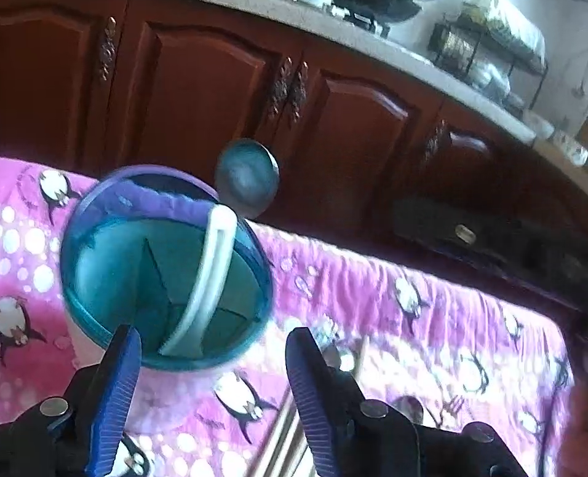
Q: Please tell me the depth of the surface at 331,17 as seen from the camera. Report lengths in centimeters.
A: roughly 72.5 centimeters
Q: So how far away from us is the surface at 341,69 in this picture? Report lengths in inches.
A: roughly 32.2 inches
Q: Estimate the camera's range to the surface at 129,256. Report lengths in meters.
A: roughly 0.220 meters
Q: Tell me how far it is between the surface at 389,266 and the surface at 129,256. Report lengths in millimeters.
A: roughly 286 millimeters
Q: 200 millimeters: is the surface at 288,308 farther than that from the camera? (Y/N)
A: Y
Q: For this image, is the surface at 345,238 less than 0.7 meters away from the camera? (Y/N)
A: N
